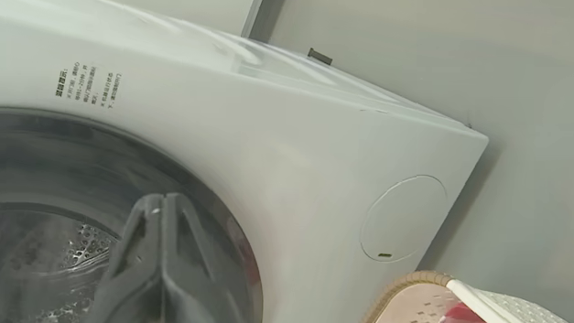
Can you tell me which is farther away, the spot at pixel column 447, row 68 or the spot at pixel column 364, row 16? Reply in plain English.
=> The more distant is the spot at pixel column 364, row 16.
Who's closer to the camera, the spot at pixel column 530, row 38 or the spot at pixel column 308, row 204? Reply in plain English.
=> I'd say the spot at pixel column 308, row 204.
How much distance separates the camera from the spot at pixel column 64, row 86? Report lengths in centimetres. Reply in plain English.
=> The spot at pixel column 64, row 86 sits about 34.2 cm away.
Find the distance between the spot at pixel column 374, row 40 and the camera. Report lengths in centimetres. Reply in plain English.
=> The spot at pixel column 374, row 40 sits about 81.9 cm away.
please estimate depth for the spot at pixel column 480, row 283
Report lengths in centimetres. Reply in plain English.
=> It's 57.3 cm away.
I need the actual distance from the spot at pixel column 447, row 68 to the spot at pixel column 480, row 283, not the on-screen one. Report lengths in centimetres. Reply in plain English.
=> Looks like 29.0 cm.
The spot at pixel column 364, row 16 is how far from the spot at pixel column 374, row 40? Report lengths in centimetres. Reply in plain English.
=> Just about 6.8 cm.
